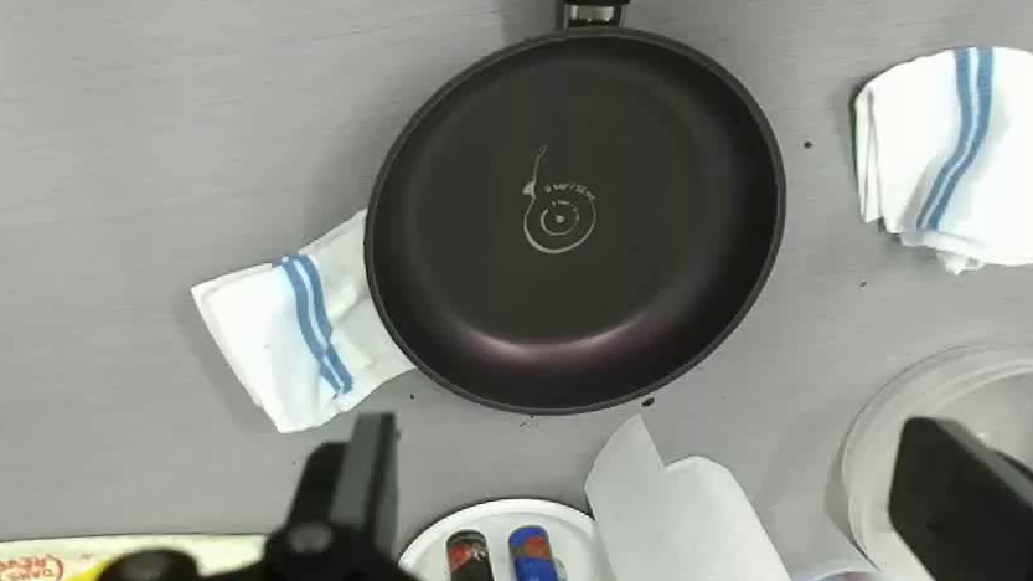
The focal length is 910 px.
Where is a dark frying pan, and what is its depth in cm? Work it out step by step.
Pixel: (576, 270)
Opposite edges: (438, 384), (712, 58)
Size in pixels = √((712 - 438)² + (384 - 58)²) = 426 px
Physical size ≈ 31.6 cm
Distance from the camera = focal length · physical size / size in pixels = 910 · 31.6 / 426 = 67.5 cm
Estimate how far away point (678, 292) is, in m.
0.760
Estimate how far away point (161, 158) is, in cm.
67.4
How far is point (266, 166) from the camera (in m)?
0.685
